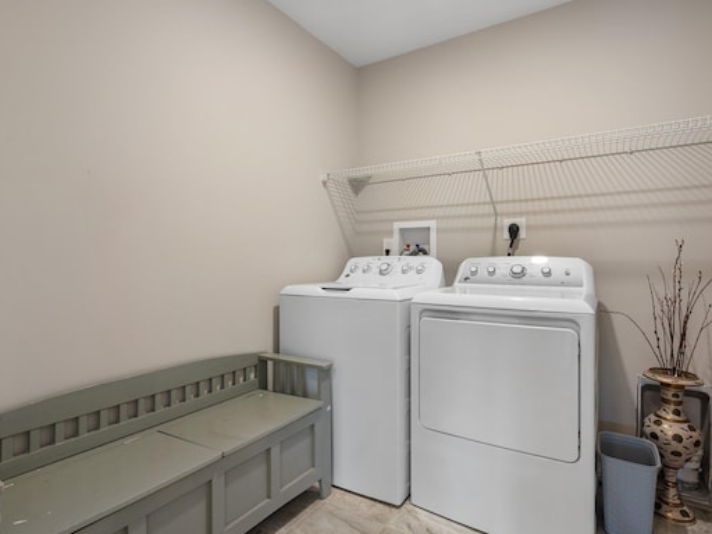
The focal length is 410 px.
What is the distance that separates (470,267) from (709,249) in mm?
1059

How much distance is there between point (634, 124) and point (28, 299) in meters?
2.71

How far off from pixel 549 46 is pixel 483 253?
1.20 m

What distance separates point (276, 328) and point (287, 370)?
28cm

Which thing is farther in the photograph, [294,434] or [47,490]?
[294,434]

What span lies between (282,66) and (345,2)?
1.57ft

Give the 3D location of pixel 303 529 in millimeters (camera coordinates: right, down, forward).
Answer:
(-220, 1092, 1705)

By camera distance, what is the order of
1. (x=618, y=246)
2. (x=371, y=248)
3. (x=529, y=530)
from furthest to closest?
(x=371, y=248)
(x=618, y=246)
(x=529, y=530)

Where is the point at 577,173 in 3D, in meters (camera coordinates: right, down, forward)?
(1.19, -0.51, 2.25)

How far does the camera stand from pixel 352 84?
297 centimetres

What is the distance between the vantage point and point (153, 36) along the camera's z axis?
1.62 metres

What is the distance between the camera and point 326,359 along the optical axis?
79.9 inches

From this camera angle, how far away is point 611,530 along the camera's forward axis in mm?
1730

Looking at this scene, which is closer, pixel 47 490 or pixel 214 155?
pixel 47 490

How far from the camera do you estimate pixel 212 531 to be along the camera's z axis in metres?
1.35

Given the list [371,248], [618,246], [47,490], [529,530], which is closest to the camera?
[47,490]

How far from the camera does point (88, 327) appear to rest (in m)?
1.42

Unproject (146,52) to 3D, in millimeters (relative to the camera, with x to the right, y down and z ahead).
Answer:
(-844, -866, 1601)

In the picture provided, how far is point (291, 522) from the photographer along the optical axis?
175cm

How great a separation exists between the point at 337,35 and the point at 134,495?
2.59 metres

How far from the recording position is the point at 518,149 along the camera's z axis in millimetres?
2266

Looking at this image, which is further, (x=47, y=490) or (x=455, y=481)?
(x=455, y=481)

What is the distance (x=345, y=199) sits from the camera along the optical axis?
9.53 ft
